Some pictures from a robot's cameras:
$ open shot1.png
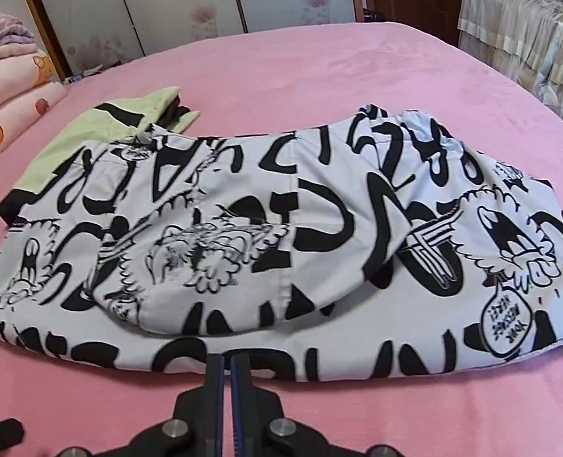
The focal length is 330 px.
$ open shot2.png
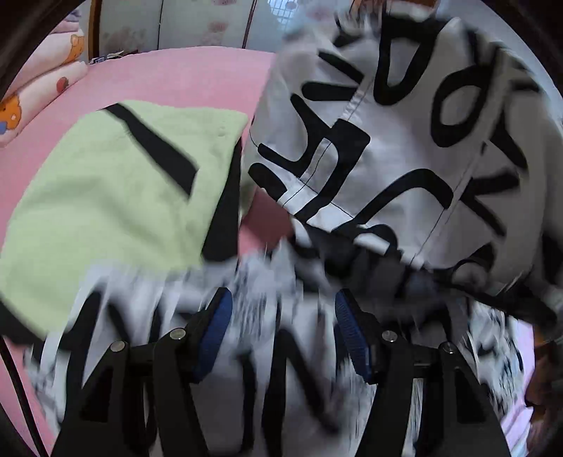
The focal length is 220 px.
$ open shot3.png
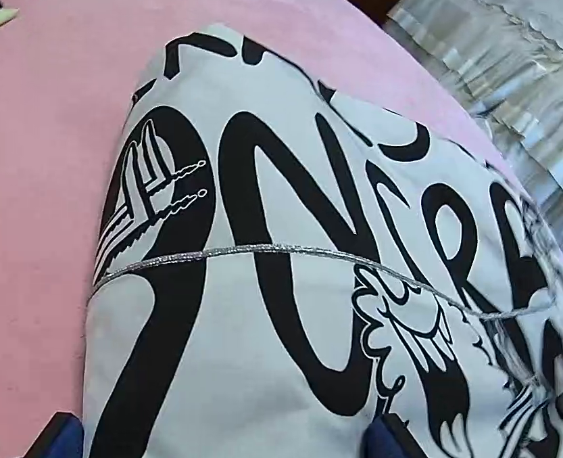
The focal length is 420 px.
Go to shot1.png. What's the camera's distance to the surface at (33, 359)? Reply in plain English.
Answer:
Looking through the camera, the surface at (33, 359) is about 20.3 cm away.
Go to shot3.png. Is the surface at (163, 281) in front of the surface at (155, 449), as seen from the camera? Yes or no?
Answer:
no
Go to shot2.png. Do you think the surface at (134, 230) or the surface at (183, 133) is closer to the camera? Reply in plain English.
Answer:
Comparing how far the surface at (134, 230) and the surface at (183, 133) are from the camera, the nearer is the surface at (134, 230).
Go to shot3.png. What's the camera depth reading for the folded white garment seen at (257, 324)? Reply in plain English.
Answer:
Measured from the camera, the folded white garment seen at (257, 324) is 11.8 cm away.
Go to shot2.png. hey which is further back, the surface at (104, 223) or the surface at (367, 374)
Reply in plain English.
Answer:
Comparing the surface at (367, 374) and the surface at (104, 223), the more distant object is the surface at (104, 223).
